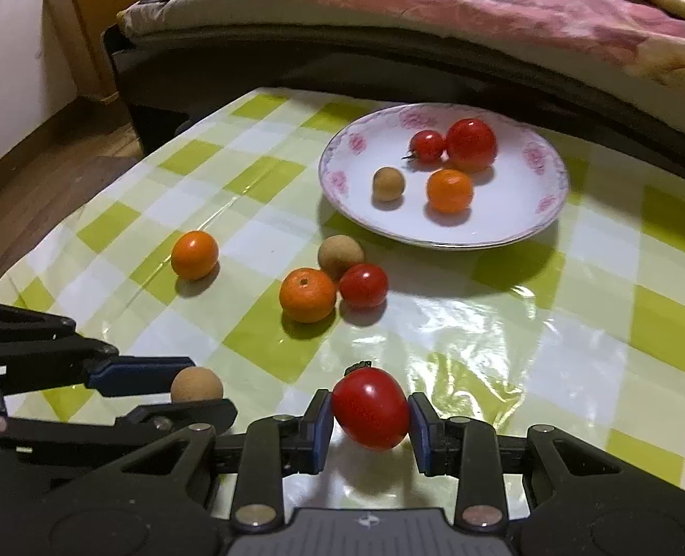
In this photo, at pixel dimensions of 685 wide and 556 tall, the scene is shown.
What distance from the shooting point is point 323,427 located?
0.11 m

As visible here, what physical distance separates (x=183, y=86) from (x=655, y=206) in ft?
2.37

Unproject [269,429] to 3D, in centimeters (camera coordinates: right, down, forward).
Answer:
(-1.9, 3.8, 9.2)

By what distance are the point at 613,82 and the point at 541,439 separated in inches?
12.07

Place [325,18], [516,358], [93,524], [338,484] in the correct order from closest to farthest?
[93,524] → [338,484] → [516,358] → [325,18]

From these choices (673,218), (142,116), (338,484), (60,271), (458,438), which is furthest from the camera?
(142,116)

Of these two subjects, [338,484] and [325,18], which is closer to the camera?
[338,484]

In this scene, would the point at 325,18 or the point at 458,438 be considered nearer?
the point at 458,438

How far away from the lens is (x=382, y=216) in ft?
0.88

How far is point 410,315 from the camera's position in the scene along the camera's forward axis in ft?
0.73

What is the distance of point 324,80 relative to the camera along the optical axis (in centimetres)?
42.1

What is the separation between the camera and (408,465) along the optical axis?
16.6cm

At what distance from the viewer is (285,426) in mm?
100

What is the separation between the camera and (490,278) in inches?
9.09

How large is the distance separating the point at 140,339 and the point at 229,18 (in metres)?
0.47

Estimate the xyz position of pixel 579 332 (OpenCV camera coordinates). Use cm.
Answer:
(14.0, 3.0, 19.7)

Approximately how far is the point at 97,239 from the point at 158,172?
9.9 cm

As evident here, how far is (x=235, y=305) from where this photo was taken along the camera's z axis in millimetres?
243

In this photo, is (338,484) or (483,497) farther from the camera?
(338,484)

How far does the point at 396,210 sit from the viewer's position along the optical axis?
27.2 centimetres

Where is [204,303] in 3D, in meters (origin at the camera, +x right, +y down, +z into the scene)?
(-0.092, 0.015, 0.246)

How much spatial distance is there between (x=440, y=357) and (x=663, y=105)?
0.28 meters

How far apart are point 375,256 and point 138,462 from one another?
0.669 feet
